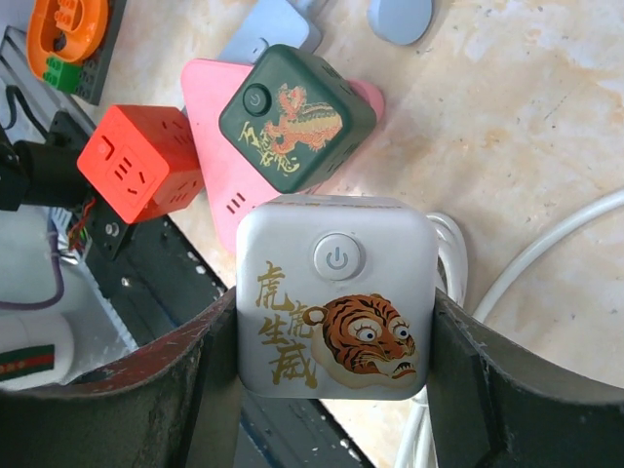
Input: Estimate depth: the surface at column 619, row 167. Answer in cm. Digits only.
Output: 19.4
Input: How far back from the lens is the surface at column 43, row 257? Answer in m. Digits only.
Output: 0.535
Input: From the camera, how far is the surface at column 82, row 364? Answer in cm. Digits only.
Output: 47.2
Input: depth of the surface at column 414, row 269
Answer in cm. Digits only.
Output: 11.3
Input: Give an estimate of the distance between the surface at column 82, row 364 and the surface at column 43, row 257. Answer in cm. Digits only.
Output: 14.9
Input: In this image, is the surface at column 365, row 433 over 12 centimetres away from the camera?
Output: yes
